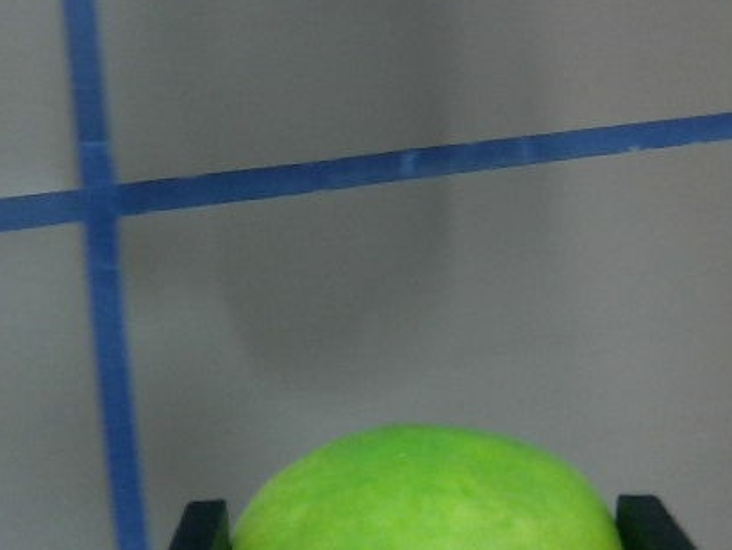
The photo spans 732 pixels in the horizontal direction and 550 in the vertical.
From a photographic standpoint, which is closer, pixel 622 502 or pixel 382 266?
pixel 622 502

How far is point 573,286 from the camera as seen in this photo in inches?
11.87

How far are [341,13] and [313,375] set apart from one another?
0.120 meters

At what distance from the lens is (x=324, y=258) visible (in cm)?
27.5

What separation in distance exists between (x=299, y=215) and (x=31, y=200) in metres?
0.082

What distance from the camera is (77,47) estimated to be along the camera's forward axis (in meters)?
0.244

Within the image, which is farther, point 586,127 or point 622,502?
point 586,127

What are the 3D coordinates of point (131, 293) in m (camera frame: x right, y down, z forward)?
(-0.074, 0.006, 0.260)

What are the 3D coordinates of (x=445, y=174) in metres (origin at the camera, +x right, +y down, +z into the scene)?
(0.027, -0.035, 0.282)

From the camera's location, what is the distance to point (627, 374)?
31.3 centimetres

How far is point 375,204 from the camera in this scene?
0.277m

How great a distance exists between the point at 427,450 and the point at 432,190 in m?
0.140

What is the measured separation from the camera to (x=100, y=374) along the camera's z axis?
262 mm

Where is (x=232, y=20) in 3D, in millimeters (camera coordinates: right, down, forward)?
(-42, -80, 255)

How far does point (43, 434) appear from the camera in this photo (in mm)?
260

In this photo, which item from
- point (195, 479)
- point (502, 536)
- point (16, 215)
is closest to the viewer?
point (502, 536)

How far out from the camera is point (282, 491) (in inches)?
6.07

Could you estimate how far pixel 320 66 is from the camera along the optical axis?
0.265m

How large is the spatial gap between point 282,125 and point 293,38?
0.028 metres

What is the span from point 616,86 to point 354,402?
0.145 meters

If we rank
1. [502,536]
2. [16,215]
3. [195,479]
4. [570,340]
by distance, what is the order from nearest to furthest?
[502,536], [16,215], [195,479], [570,340]

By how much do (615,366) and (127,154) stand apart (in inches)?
7.47
